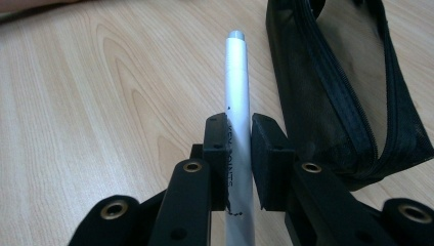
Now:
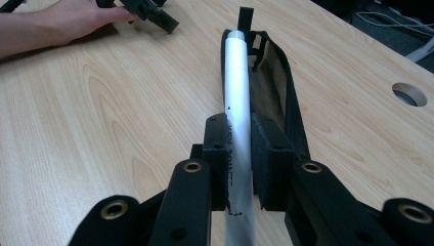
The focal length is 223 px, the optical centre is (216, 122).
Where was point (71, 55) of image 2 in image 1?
[82, 14]
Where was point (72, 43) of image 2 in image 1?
[84, 0]
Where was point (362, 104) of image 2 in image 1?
out of view
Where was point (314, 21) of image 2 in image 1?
out of view
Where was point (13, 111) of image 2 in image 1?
[16, 77]
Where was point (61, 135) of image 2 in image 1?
[71, 107]
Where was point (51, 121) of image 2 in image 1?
[59, 89]
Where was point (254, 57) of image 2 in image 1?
[307, 13]
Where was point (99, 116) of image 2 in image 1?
[116, 84]
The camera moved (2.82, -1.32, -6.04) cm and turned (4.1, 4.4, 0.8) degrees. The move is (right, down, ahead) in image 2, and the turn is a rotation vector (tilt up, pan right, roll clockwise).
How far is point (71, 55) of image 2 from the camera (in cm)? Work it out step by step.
Match in image 1: (82, 14)
Lens distortion: small
Corrected for the turn = (82, 14) rotated by (-4.1, -4.4, -0.8) degrees = (61, 30)
Disparity in y = 30 - 55 = -25 px
Pixels from centre = 30 - 122 = -92 px
Depth = (focal length × move down - pixels from centre × move ahead) / disparity = (223 × (-1.32) - (-92) × (-6.04)) / (-25) = (-294.36 - 555.68) / (-25) = -850.04 / (-25) = 34.0 cm
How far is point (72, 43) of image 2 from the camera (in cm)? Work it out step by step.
Match in image 1: (84, 0)
Lens distortion: small
Corrected for the turn = (84, 0) rotated by (-4.1, -4.4, -0.8) degrees = (63, 17)
Disparity in y = 17 - 43 = -26 px
Pixels from centre = 17 - 122 = -105 px
Depth = (focal length × move down - pixels from centre × move ahead) / disparity = (223 × (-1.32) - (-105) × (-6.04)) / (-26) = (-294.36 - 634.2) / (-26) = -928.56 / (-26) = 35.7 cm
